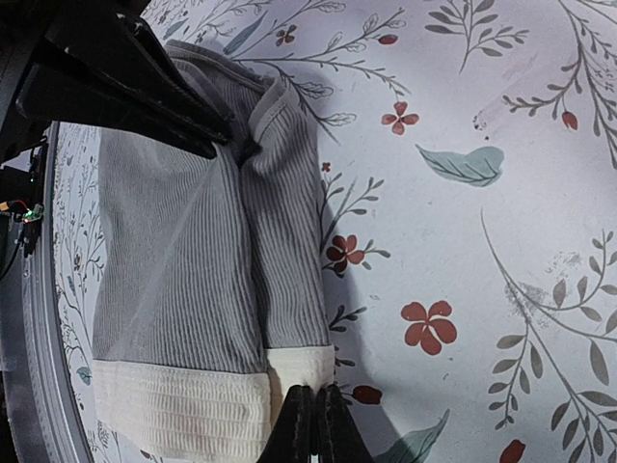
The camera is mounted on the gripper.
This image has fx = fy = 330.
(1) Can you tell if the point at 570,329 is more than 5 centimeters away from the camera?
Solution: Yes.
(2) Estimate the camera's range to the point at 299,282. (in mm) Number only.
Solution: 107
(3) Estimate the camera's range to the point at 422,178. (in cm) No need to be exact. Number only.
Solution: 10
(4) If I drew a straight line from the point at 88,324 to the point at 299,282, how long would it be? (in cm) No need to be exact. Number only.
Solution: 20
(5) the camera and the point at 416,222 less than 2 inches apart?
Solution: No.
